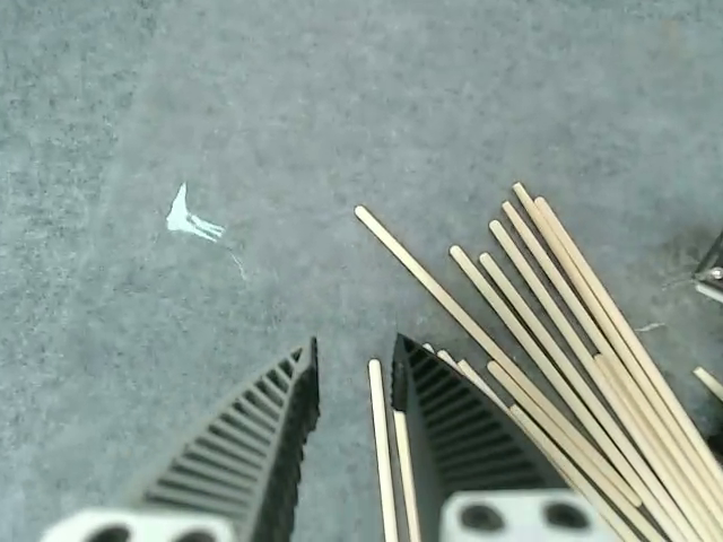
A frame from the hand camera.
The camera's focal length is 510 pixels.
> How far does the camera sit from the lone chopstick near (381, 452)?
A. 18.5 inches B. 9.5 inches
B
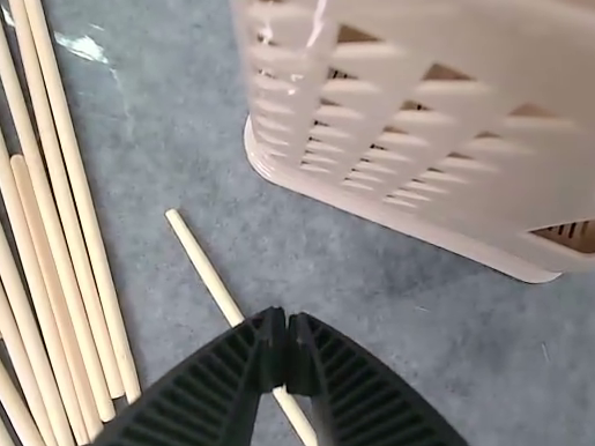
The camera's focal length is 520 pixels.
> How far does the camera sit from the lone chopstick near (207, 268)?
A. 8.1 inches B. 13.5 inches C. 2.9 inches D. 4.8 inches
A
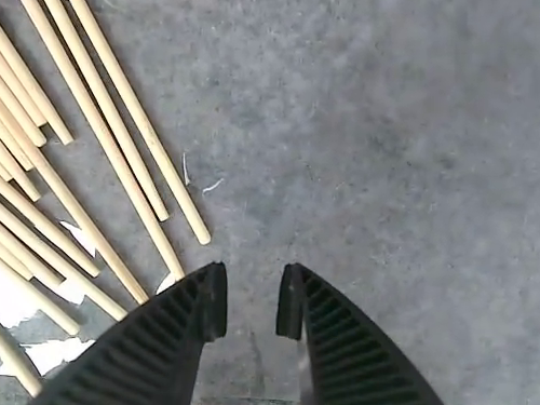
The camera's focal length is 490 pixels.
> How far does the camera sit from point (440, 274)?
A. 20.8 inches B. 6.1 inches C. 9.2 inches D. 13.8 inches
C
